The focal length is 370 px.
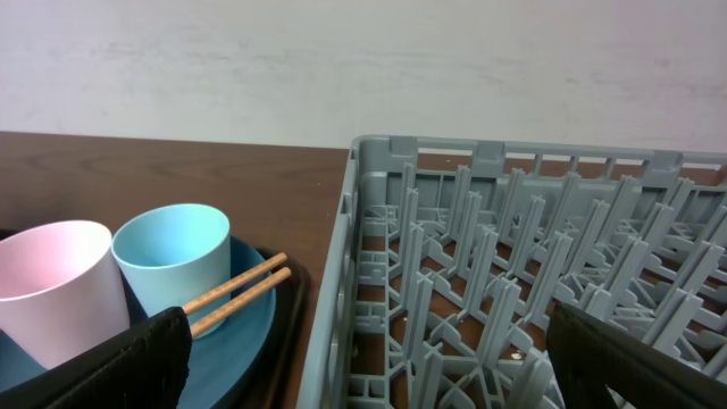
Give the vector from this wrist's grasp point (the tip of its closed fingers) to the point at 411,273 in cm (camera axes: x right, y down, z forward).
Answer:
(4.0, 1.9, 18.8)

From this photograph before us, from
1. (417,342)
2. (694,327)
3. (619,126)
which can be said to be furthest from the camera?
(619,126)

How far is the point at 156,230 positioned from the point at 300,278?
130 millimetres

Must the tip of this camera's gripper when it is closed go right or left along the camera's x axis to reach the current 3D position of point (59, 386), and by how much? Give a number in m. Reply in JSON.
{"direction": "left", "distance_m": 0.047}

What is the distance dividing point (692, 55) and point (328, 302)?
0.616 m

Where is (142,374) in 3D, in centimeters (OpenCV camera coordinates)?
(-4.6, 3.6, 7.6)

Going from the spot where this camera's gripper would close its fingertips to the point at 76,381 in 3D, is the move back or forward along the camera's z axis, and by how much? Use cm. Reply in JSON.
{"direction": "back", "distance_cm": 3.5}

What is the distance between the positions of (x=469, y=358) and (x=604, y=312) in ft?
0.298

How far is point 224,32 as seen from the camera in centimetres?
52.9

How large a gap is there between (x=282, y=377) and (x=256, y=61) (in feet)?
1.480

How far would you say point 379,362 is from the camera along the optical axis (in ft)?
0.876

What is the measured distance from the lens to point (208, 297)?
246 millimetres

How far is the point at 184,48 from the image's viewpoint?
0.544m

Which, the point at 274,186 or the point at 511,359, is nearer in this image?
the point at 511,359

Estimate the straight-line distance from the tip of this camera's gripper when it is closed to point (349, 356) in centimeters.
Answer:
16.9

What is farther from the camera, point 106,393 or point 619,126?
point 619,126

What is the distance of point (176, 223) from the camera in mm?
281

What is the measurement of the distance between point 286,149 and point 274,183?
116 millimetres

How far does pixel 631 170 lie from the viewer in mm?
412

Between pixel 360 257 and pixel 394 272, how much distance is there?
0.119 ft

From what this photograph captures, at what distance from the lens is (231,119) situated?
1.952 feet

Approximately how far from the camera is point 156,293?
0.233m

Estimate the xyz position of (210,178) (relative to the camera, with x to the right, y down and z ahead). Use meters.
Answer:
(-0.206, -0.033, 0.506)

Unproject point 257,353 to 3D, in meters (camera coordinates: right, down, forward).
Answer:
(-0.061, 0.090, 0.218)

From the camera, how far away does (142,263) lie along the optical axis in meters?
0.261

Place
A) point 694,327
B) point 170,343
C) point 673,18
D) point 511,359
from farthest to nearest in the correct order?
point 673,18
point 694,327
point 511,359
point 170,343

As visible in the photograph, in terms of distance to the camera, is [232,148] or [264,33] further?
[232,148]
